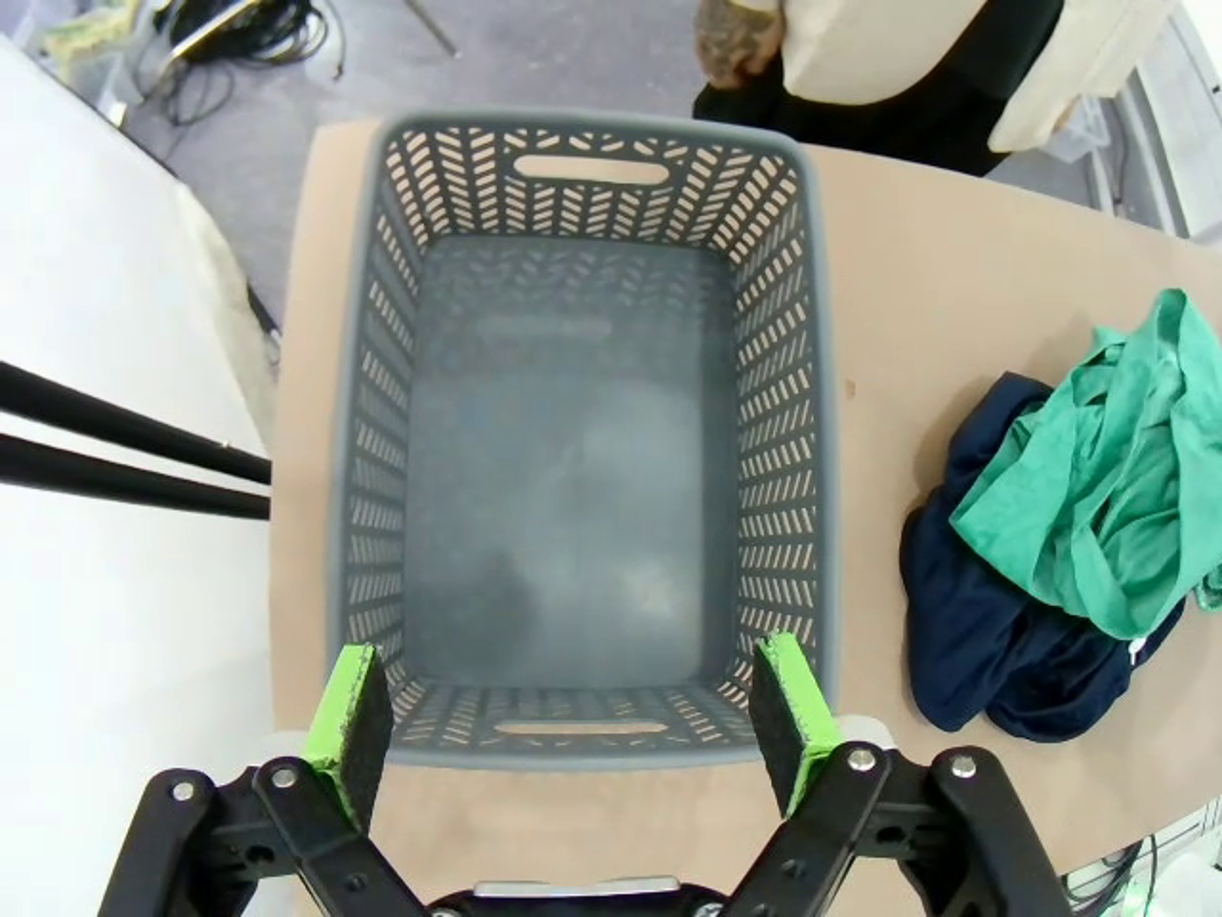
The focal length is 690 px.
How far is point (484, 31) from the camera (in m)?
1.398
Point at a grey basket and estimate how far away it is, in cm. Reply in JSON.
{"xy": [583, 501], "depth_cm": 41.4}
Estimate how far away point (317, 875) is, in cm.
7.5
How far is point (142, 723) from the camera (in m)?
0.547
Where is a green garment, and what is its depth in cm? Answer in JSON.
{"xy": [1093, 507], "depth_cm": 36.2}
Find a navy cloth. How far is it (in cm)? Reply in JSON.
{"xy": [995, 650], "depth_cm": 39.2}
